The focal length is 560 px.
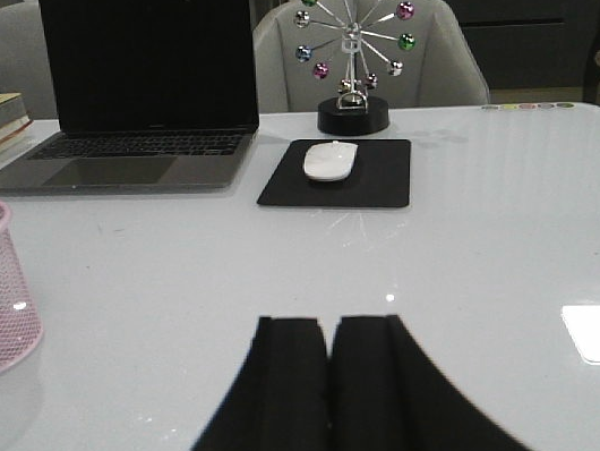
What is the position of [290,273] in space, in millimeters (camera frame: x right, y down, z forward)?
(-8, 41, 478)

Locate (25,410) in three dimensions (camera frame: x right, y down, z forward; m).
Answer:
(-0.171, 0.115, 0.362)

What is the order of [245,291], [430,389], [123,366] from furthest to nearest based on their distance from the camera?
[245,291] > [123,366] > [430,389]

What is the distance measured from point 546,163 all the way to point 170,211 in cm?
43.7

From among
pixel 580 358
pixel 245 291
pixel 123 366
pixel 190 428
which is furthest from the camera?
pixel 245 291

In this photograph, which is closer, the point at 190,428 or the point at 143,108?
the point at 190,428

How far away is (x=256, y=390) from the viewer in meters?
0.090

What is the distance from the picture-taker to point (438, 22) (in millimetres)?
973

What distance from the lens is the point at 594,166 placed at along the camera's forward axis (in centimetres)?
63.9

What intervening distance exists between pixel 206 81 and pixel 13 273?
48.1 cm

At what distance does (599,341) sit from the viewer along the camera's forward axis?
0.377 metres

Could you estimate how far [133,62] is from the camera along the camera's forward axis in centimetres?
80.8

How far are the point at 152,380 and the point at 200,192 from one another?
0.300m

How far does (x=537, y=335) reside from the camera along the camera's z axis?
1.267ft

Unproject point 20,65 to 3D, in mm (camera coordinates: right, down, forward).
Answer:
(-585, -337, 1193)

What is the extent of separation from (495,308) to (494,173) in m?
0.264

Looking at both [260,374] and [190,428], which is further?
[190,428]

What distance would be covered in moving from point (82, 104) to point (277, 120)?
28.9cm

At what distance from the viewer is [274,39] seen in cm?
102.2

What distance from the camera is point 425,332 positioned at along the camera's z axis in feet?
1.303

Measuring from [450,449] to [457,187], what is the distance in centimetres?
56.0

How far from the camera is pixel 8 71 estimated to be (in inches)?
46.86
